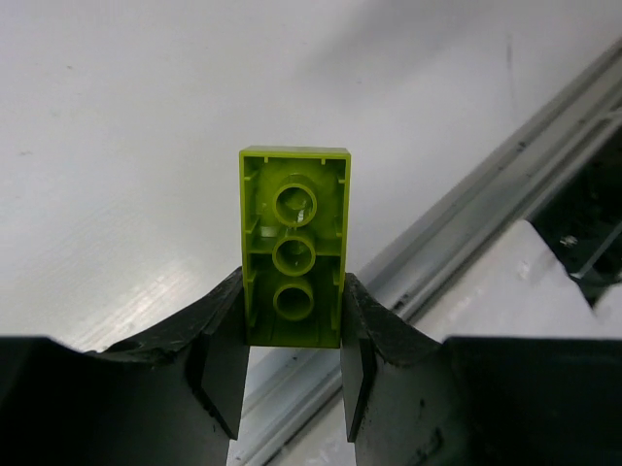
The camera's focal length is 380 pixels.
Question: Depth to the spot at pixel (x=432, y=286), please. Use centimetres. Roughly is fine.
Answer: Somewhere near 36cm.

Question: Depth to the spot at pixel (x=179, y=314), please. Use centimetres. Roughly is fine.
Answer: Somewhere near 10cm.

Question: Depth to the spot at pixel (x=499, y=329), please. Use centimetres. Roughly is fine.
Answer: Somewhere near 36cm.

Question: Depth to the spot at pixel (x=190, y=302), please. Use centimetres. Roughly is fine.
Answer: Somewhere near 30cm.

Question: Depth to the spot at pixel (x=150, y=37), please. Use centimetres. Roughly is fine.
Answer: Somewhere near 32cm.

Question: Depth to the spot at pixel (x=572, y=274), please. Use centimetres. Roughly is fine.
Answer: Somewhere near 38cm.

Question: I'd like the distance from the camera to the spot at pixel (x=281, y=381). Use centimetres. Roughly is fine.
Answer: Roughly 31cm.

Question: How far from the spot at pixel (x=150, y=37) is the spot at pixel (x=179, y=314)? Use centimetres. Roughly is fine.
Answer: It's about 31cm.

